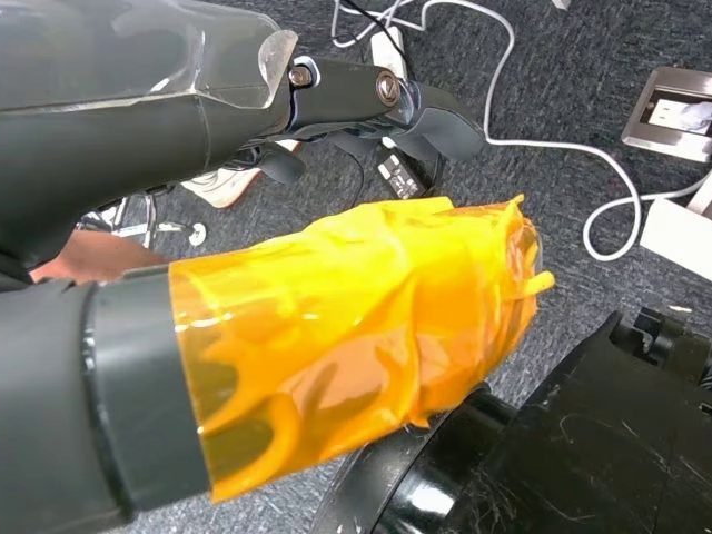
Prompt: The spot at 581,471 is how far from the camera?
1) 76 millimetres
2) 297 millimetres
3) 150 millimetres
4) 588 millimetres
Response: 3) 150 millimetres

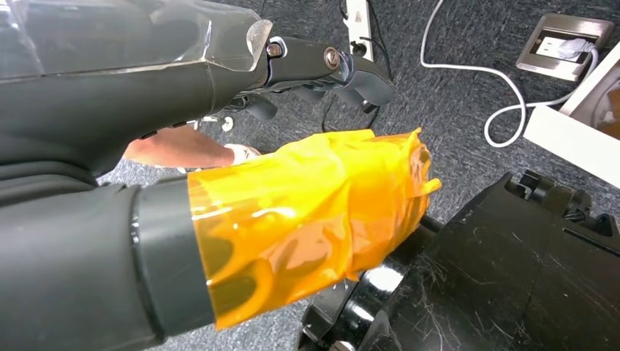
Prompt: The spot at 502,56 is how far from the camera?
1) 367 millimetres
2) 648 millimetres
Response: 2) 648 millimetres

